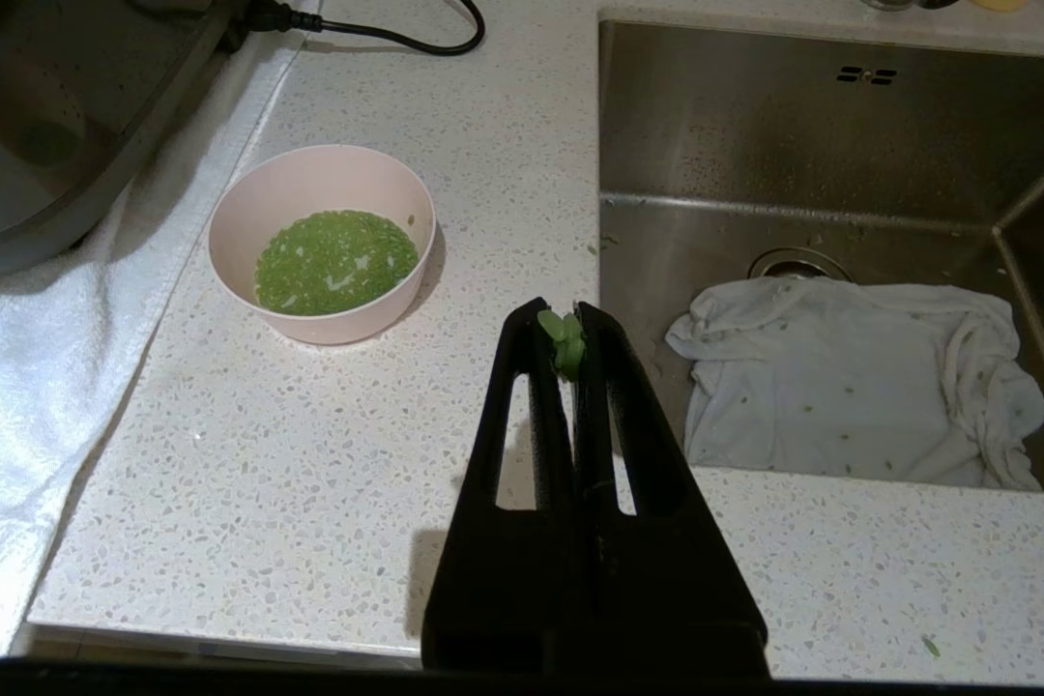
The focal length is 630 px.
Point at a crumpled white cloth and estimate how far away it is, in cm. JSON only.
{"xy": [858, 386], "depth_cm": 54.0}
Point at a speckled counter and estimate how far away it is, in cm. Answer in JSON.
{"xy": [345, 503], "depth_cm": 29.8}
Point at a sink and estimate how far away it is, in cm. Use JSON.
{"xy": [850, 192], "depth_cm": 61.8}
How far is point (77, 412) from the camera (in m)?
0.313
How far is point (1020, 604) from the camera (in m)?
0.287
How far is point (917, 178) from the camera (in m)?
0.596
